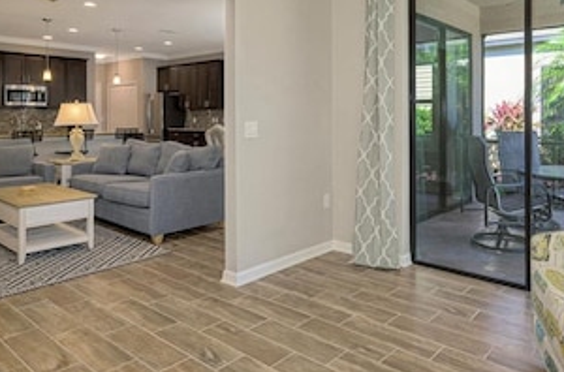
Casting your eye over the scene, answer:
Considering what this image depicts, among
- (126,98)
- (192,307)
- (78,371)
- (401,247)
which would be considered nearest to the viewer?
(78,371)

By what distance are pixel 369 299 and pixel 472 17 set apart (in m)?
2.33

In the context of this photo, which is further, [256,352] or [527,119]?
[527,119]

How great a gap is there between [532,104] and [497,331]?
1583mm

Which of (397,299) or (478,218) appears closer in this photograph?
(397,299)

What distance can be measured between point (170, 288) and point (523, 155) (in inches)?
110

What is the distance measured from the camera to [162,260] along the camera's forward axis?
13.5 ft

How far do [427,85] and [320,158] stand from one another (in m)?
1.15

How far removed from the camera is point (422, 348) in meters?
2.55

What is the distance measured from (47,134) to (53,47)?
1819mm

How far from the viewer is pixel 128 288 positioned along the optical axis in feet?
11.3

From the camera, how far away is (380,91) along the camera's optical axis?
140 inches

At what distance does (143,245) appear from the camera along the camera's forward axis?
15.1ft

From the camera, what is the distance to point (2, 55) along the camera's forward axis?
8.42 meters

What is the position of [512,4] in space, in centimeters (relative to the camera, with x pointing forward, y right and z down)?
(309, 174, -137)

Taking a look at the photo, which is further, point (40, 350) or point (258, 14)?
point (258, 14)

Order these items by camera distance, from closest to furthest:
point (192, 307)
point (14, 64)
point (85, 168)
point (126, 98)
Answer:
point (192, 307) < point (85, 168) < point (14, 64) < point (126, 98)

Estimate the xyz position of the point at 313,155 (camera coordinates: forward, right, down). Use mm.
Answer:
(3967, 288, -311)

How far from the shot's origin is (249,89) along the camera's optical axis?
10.8 ft

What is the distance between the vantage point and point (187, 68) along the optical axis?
34.8ft

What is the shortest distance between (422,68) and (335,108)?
855mm

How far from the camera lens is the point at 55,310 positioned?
10.1ft

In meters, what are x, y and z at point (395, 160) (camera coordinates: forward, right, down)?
(3.66, 0.95, -0.24)
